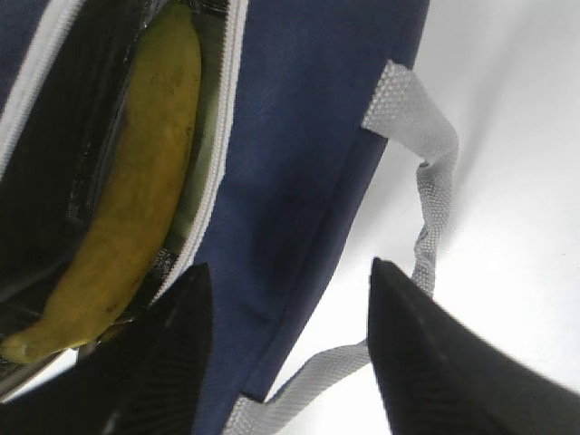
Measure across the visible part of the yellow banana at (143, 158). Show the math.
True size ≈ 18.0 cm
Endpoints: (56, 350), (197, 39)
Apparent size = √((197 − 56)² + (350 − 39)²) = 341 px
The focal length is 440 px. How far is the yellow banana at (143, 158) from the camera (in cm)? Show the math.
Distance = focal length × true size ÷ apparent size = 440 × 18.0 ÷ 341 = 23.2 cm
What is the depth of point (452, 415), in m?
0.066
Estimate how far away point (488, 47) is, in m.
0.283
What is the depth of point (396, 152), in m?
0.302
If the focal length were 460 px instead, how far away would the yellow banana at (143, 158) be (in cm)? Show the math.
Distance = focal length × true size ÷ apparent size = 460 × 18.0 ÷ 341 = 24.3 cm
